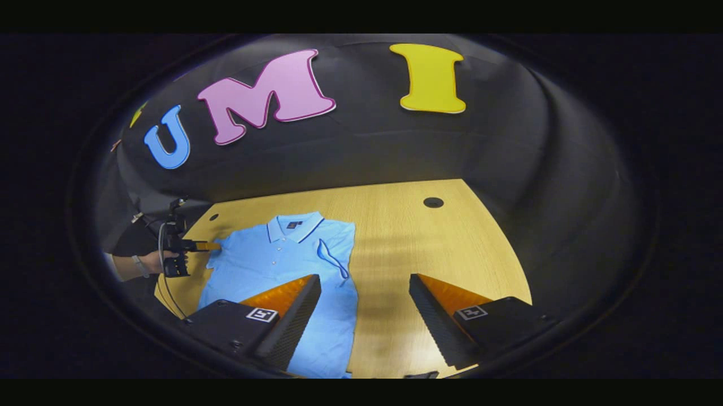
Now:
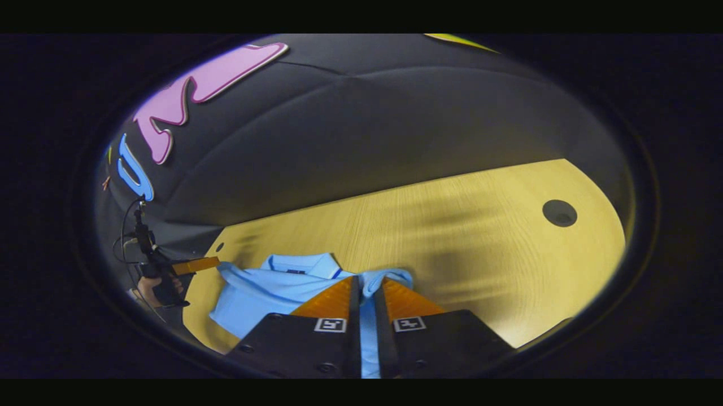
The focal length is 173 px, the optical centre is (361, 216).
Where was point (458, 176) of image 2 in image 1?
[387, 182]
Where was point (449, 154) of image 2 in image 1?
[382, 170]
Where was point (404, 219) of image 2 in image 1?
[353, 198]
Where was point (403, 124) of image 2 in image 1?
[361, 155]
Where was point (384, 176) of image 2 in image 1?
[348, 177]
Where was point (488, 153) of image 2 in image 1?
[405, 171]
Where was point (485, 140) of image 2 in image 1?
[403, 164]
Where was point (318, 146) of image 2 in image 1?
[322, 159]
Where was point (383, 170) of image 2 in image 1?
[347, 174]
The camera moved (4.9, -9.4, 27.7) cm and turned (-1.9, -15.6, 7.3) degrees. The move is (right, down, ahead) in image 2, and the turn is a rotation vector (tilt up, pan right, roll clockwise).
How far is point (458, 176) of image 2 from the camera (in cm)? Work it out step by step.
Same point in image 1: (387, 182)
Lens distortion: too large to triangulate
Depth by eye ≈ 26.3 cm
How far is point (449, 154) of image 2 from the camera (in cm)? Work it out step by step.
Same point in image 1: (382, 170)
Lens distortion: too large to triangulate
Depth by eye ≈ 21.9 cm
